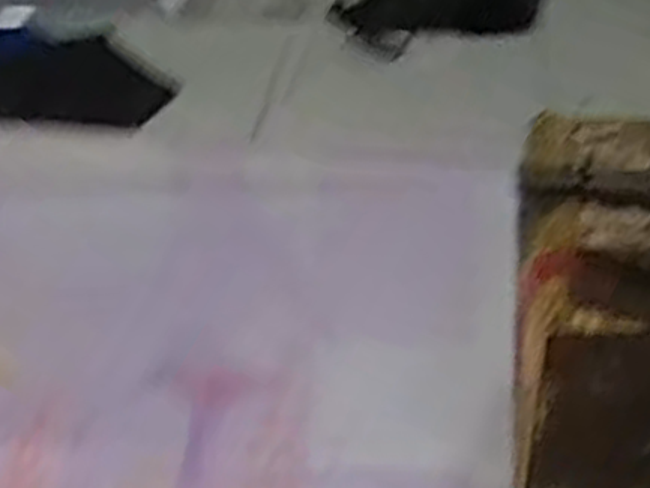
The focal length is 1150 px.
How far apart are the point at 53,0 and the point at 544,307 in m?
1.17

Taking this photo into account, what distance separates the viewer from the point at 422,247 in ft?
3.51

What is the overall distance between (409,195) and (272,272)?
5.80 inches

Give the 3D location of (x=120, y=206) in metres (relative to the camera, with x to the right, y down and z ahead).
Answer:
(-0.184, -0.034, 1.057)

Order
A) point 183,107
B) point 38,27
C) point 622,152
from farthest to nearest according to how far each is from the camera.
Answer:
point 38,27 → point 183,107 → point 622,152

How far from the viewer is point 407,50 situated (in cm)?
190.2

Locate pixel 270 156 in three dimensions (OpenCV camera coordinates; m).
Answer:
(-0.051, -0.083, 1.107)

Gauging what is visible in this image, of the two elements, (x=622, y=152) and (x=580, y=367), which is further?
(x=622, y=152)

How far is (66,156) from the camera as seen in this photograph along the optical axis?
1.05 m

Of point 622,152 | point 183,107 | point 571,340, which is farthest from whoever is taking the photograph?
point 183,107

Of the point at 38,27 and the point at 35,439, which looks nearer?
the point at 35,439

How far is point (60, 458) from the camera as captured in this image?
1.01 m

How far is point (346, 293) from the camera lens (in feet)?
3.56

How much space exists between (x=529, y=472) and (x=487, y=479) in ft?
0.15

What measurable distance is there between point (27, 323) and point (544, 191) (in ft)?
1.62

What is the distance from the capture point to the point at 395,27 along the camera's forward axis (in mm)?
1841

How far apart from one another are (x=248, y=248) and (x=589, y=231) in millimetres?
313

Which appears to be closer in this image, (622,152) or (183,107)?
(622,152)

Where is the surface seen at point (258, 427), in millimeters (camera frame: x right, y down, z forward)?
(-58, 161, 1011)

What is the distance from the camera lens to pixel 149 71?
185.0cm

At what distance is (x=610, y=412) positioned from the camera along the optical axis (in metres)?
0.91

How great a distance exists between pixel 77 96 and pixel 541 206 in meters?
1.12

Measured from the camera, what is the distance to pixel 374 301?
3.576 ft
